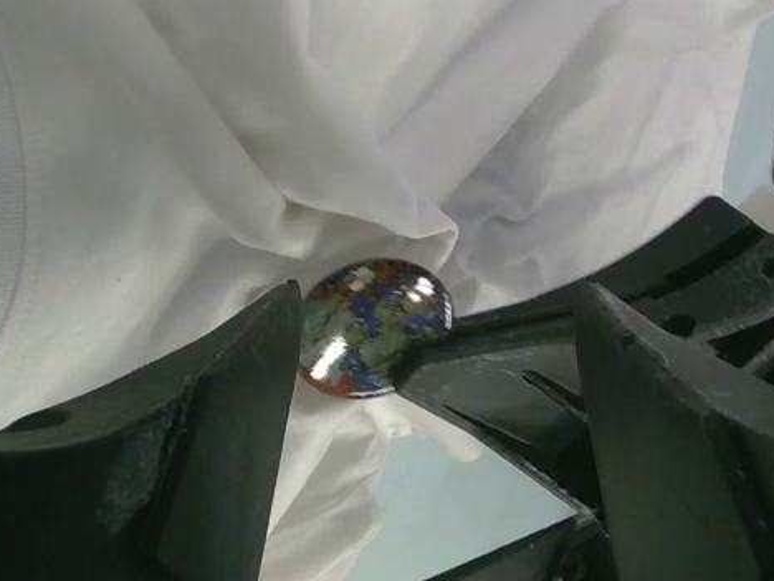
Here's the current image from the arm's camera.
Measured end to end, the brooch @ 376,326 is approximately 4.3 centimeters.
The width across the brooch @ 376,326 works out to 2.9 centimeters.
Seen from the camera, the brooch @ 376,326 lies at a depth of 17.1 centimeters.
